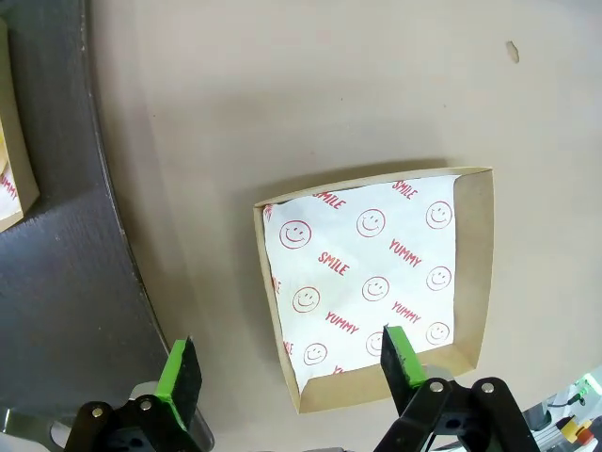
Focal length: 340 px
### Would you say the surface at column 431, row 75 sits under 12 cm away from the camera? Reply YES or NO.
NO

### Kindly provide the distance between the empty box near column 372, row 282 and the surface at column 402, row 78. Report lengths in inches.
About 5 in apart.

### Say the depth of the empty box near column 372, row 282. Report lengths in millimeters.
206 mm.

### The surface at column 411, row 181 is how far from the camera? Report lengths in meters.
Close to 0.19 m.

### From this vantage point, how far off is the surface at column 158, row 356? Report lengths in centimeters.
About 21 cm.

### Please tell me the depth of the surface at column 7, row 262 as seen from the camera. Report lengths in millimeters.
The camera is 183 mm from the surface at column 7, row 262.

